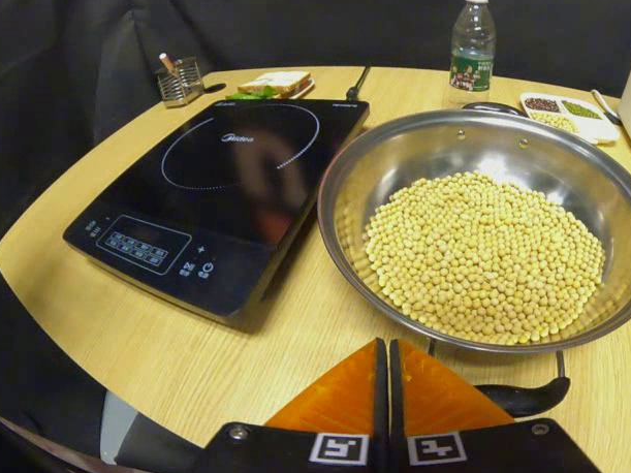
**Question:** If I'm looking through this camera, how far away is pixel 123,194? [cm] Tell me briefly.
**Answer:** Pixel 123,194 is at a depth of 29 cm.

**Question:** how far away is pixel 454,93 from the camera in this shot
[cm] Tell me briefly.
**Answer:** The estimated depth of pixel 454,93 from the camera is 37 cm.

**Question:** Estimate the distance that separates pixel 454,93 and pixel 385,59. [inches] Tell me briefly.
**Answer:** The distance separating pixel 454,93 and pixel 385,59 is roughly 15 in.

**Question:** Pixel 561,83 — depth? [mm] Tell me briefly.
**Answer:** Looking through the camera, pixel 561,83 is about 520 mm away.

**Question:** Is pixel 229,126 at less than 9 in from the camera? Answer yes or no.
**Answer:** No.

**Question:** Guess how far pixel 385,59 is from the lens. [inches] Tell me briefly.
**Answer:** Pixel 385,59 appears at a camera distance of 25 in.

